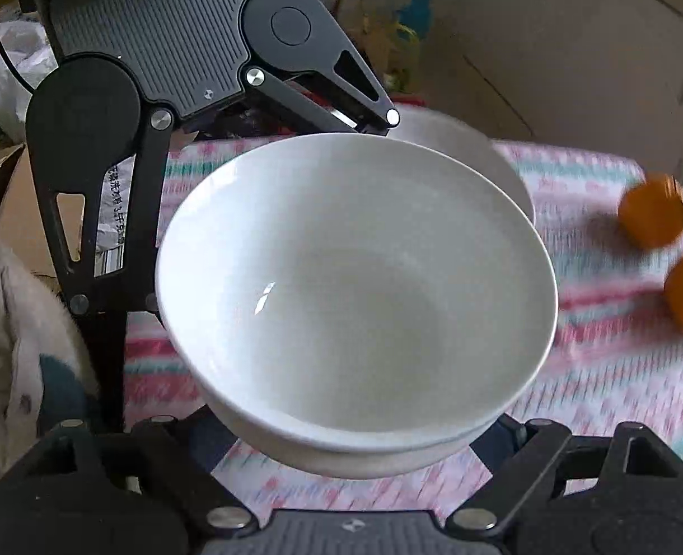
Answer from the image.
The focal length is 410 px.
Pixel (377, 309) — depth, in centimetres? Just the number. 14
how far away is pixel (202, 266) from pixel (377, 309)
Use centimetres. Just the number. 6
Relative to pixel (64, 3), how far back does pixel (540, 130) sit, in centimetres? Just the number. 118
Which of pixel (368, 488) and pixel (457, 276) is at the greater distance from the camera? pixel (368, 488)
